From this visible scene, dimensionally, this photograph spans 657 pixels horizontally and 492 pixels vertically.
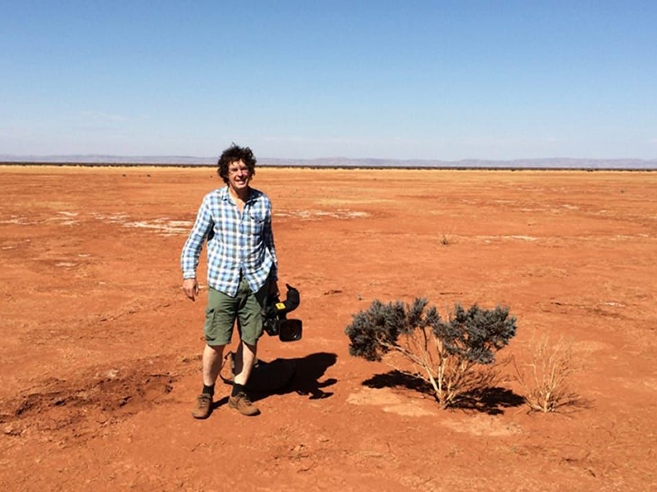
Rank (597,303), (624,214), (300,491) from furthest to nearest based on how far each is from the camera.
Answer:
(624,214)
(597,303)
(300,491)

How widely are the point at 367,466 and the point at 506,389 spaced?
6.12 ft

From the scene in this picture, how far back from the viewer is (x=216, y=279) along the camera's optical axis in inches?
146

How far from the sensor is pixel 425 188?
1518 inches

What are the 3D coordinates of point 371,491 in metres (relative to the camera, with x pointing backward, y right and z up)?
(-3.13, 0.25, -1.45)

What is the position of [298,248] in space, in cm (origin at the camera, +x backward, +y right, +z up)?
(-1181, -68, -5)

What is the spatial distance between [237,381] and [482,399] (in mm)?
2041

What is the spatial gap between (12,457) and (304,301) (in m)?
4.49

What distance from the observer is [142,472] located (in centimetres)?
325

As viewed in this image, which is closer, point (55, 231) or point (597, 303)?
point (597, 303)

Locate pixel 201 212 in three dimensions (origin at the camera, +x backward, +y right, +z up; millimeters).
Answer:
(-3755, -915, 239)

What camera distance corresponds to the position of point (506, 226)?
16.3m

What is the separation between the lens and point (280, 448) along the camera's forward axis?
11.8ft

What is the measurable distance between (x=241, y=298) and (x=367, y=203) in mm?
20758

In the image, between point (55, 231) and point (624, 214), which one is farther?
point (624, 214)

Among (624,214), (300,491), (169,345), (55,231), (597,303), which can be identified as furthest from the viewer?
(624,214)

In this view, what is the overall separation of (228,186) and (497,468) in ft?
8.49

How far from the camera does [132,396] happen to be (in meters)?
4.34

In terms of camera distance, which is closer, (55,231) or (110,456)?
(110,456)

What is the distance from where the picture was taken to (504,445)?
12.2 feet

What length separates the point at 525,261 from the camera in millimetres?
10667

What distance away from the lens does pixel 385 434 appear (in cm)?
381

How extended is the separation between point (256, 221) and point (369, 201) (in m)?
22.4
